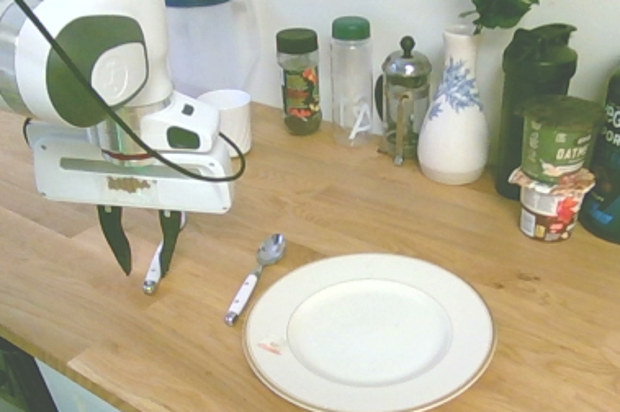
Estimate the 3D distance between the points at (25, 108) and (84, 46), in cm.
7.2
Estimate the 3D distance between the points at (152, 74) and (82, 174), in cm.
13.9
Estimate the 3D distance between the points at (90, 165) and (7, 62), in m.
0.180
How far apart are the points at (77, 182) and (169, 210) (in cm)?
9.3
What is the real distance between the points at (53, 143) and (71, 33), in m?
0.188
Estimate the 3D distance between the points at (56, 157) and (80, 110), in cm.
16.8
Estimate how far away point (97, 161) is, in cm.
65.0
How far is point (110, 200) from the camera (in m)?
0.676
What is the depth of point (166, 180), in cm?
66.3
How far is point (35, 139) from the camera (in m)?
0.634
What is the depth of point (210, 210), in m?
0.686
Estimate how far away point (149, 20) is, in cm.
55.7
